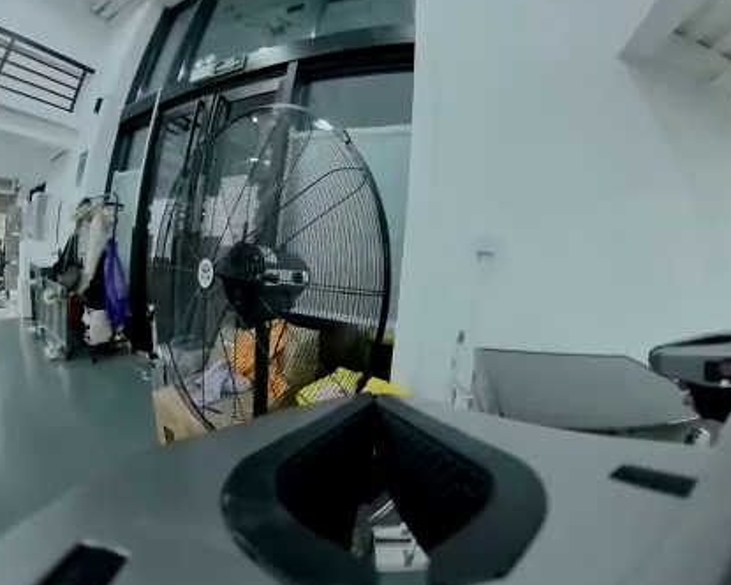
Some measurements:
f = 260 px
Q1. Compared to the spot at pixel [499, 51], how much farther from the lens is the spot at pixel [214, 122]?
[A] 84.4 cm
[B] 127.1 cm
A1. [A]

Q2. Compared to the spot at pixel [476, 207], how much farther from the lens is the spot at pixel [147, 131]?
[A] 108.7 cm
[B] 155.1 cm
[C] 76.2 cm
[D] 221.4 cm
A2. [A]

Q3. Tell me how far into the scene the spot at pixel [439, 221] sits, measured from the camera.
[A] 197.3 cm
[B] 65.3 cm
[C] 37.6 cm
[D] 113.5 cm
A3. [D]

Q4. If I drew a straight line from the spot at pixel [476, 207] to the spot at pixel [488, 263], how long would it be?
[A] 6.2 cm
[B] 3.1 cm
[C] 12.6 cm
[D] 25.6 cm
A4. [D]

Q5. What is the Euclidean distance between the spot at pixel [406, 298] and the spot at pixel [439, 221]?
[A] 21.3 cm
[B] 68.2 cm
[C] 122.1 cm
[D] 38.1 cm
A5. [D]

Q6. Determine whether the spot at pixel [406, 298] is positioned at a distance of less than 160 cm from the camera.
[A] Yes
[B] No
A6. [A]

